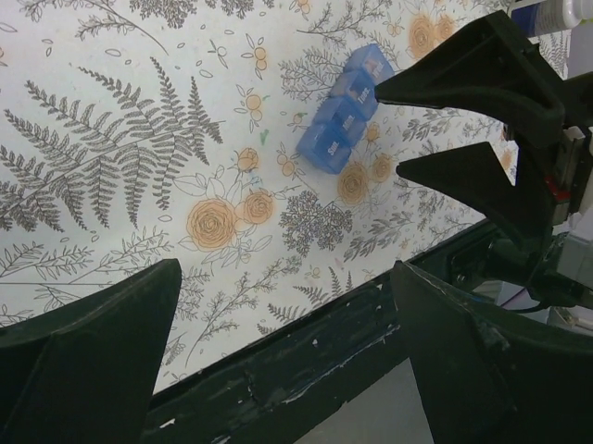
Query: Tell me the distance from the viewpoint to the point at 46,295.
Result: About 22.2 centimetres from the camera.
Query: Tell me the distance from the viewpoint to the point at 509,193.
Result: About 26.7 centimetres from the camera.
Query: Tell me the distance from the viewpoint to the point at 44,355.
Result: About 6.8 centimetres from the camera.
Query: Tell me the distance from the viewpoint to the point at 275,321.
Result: About 32.6 centimetres from the camera.
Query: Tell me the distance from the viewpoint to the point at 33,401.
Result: About 6.5 centimetres from the camera.
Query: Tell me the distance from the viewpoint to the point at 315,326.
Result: About 36.0 centimetres from the camera.
